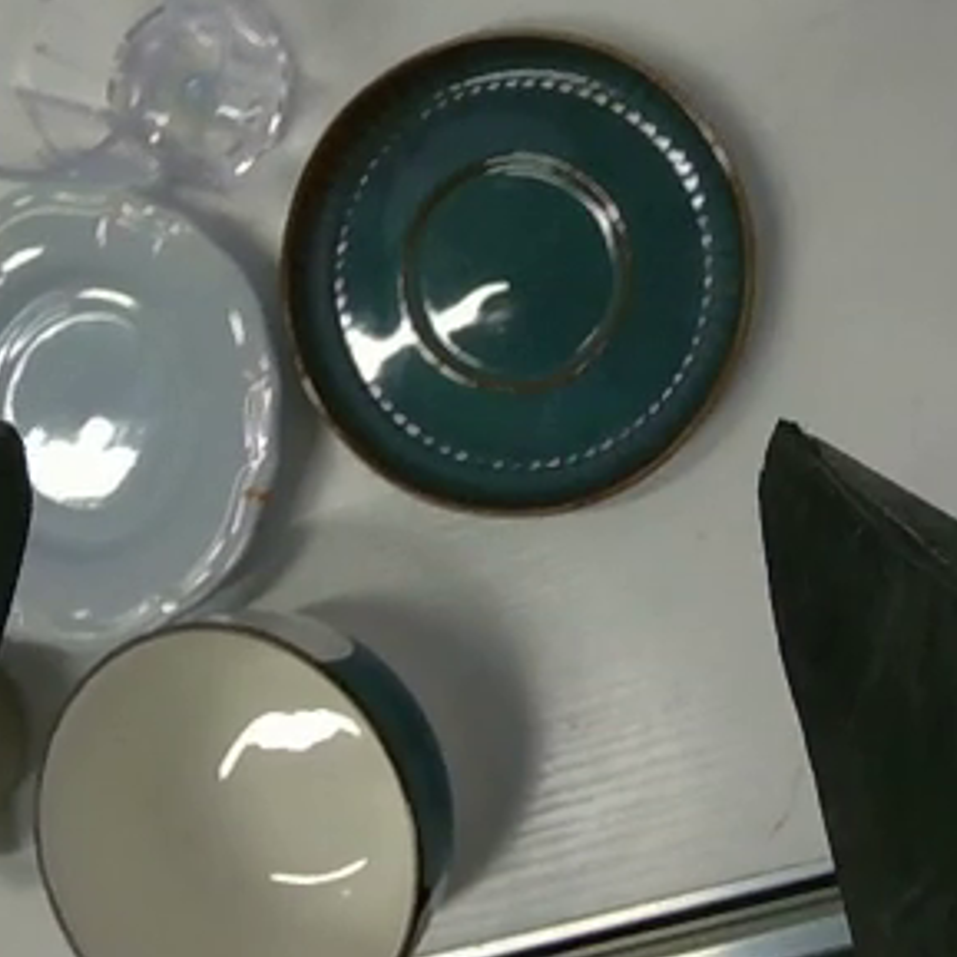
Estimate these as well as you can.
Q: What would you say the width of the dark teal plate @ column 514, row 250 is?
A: 13.8 cm
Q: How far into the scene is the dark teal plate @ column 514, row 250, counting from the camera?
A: 38.2 cm
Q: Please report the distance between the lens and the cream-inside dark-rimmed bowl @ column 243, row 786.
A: 34.9 cm
